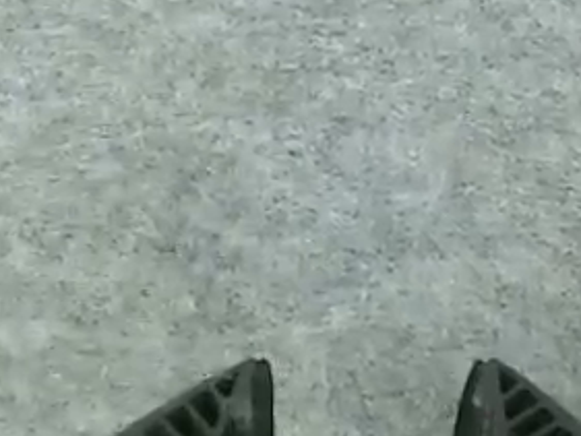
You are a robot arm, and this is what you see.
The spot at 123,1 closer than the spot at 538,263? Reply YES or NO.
NO.
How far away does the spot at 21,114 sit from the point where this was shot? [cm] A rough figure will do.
~27cm.
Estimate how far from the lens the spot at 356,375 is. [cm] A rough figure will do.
~24cm.
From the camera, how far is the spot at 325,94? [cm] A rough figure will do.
~28cm.
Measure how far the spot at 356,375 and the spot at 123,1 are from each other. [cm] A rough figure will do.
~14cm.
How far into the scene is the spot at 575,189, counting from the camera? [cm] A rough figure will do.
~27cm.
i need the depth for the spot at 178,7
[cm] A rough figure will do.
~30cm.
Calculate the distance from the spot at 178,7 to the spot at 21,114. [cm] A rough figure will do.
~6cm.
